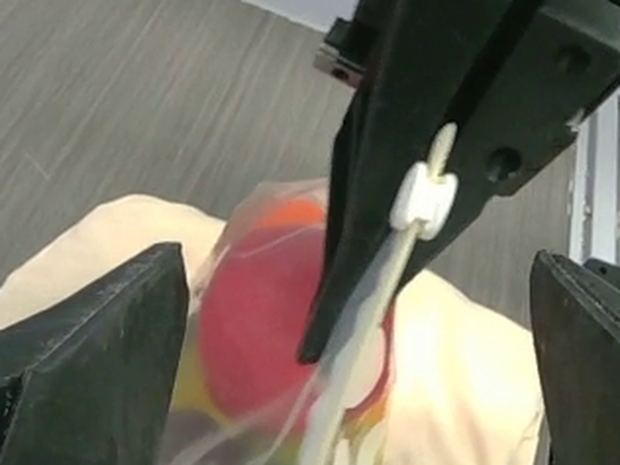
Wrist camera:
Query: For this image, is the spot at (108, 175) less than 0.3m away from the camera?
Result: No.
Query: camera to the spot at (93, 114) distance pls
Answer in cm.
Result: About 56.9cm.
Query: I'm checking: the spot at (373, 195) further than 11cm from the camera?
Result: Yes.
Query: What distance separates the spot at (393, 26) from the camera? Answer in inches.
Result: About 6.7in.
